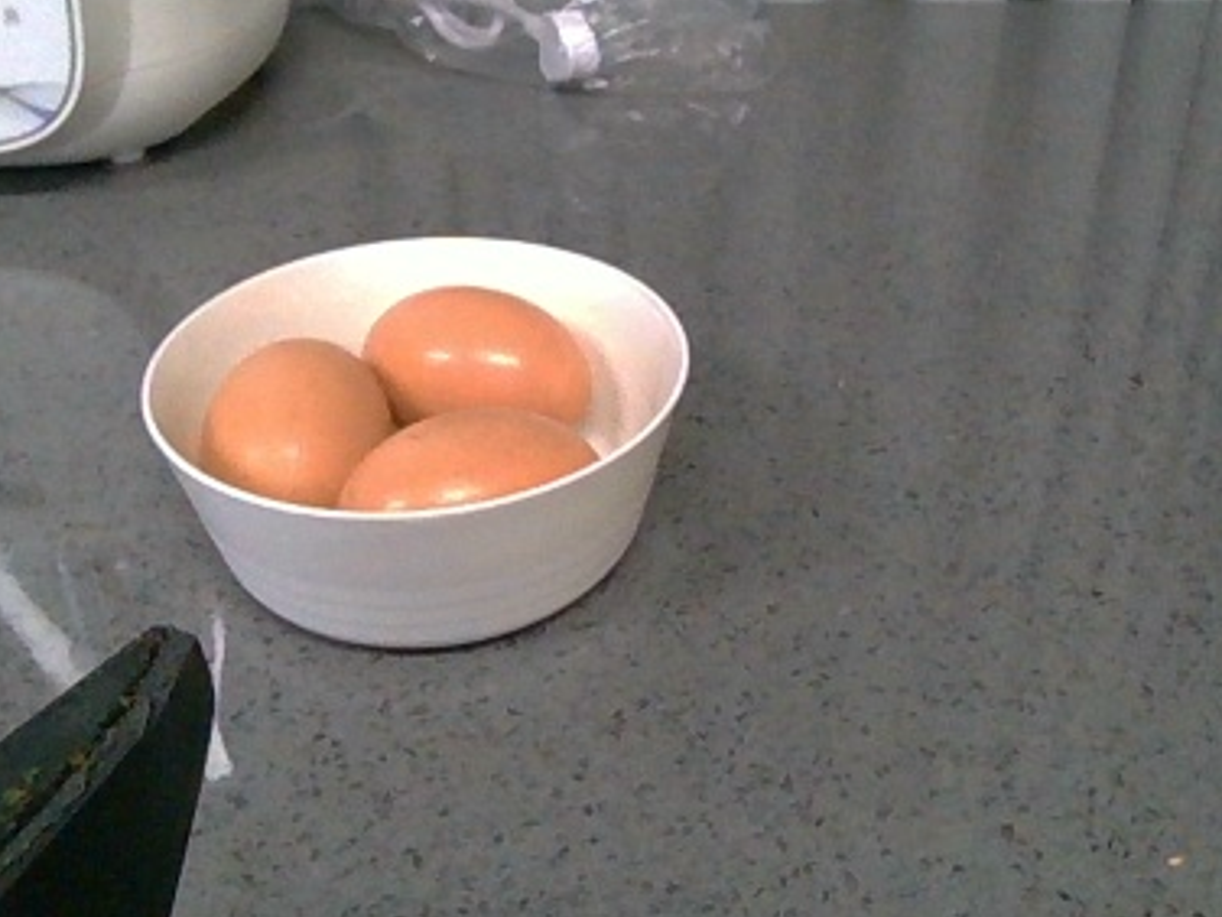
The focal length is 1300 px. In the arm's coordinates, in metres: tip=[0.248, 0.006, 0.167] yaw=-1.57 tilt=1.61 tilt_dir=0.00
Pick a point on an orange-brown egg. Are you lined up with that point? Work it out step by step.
Orange-brown egg: at (450, 349)
Spot straight below the gripper: below the picture
Offset right in the picture ≈ -0.047 m
Offset up in the picture ≈ 0.192 m
Picture right, in the arm's axes = (cos(yaw), sin(yaw)) = (cos(-1.57), sin(-1.57)) = (0.001, -1.000)
Picture up, in the arm's axes = (-sin(yaw), cos(yaw)) = (1.000, 0.001)
Move = offset right × picture right + offset up × picture up = -0.047 × (0.001, -1.000) + 0.192 × (1.000, 0.001) = (0.192, 0.047) m
New position = tip + move = (0.248, 0.006) + (0.192, 0.047) = (0.440, 0.053) m
Distance to move = √(0.192² + 0.047²) = 0.198 m
Lined up (within 0.02 m)? 0.198 ≥ 0.02, so no
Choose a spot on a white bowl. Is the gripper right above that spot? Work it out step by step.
White bowl: at (427, 577)
Spot straight below the gripper: below the picture
Offset right in the picture ≈ -0.045 m
Offset up in the picture ≈ 0.122 m
Picture right, in the arm's axes = (cos(yaw), sin(yaw)) = (cos(-1.57), sin(-1.57)) = (0.001, -1.000)
Picture up, in the arm's axes = (-sin(yaw), cos(yaw)) = (1.000, 0.001)
Move = offset right × picture right + offset up × picture up = -0.045 × (0.001, -1.000) + 0.122 × (1.000, 0.001) = (0.122, 0.045) m
New position = tip + move = (0.248, 0.006) + (0.122, 0.045) = (0.370, 0.051) m
Distance to move = √(0.122² + 0.045²) = 0.130 m
Lined up (within 0.02 m)? 0.130 ≥ 0.02, so no
